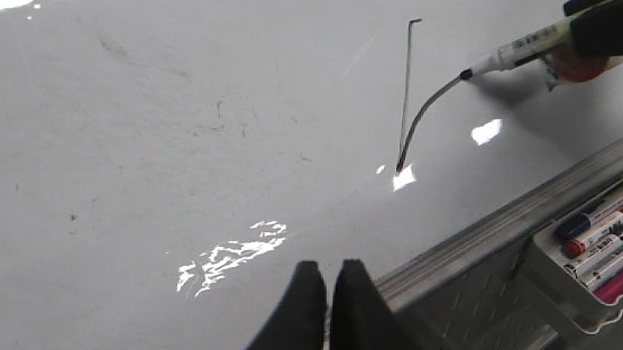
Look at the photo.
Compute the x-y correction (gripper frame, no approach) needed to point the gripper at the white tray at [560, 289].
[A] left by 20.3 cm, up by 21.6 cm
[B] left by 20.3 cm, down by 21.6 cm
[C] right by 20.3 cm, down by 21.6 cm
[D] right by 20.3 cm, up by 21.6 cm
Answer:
[C] right by 20.3 cm, down by 21.6 cm
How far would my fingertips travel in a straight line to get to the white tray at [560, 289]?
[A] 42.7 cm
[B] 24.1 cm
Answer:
[A] 42.7 cm
